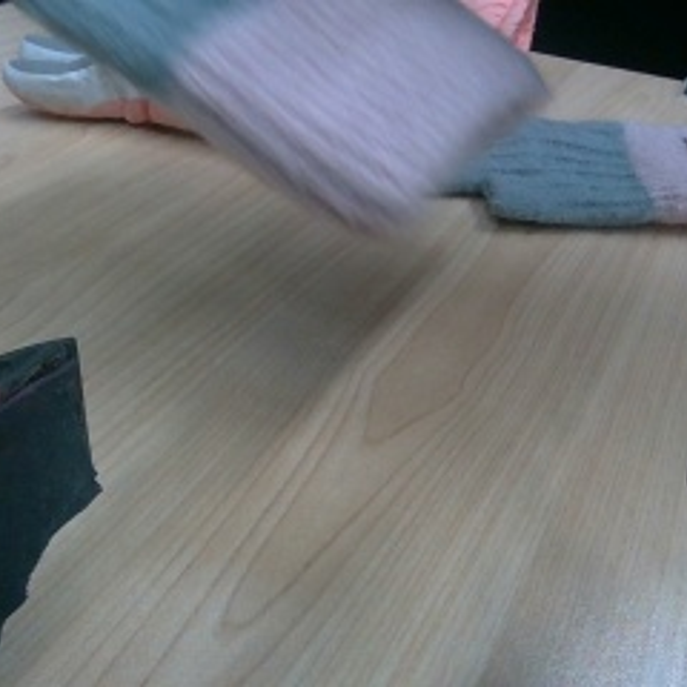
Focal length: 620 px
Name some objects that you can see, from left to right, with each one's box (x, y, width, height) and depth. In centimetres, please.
white and pink shoe: [3, 34, 186, 98]; 30.0 cm
pink and gray knit glove: [14, 0, 533, 232]; 14.4 cm

